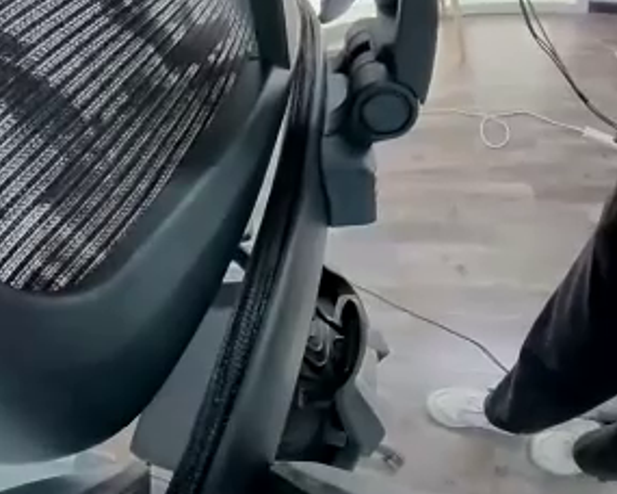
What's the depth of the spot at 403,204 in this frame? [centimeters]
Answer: 146.6 centimeters
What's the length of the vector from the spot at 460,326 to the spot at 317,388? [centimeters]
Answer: 90.3 centimeters
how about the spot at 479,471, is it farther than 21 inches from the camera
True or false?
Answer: true
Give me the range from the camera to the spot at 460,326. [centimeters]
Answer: 111.8 centimeters
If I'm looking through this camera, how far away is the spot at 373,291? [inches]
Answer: 49.9 inches
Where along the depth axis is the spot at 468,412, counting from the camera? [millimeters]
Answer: 928 millimeters
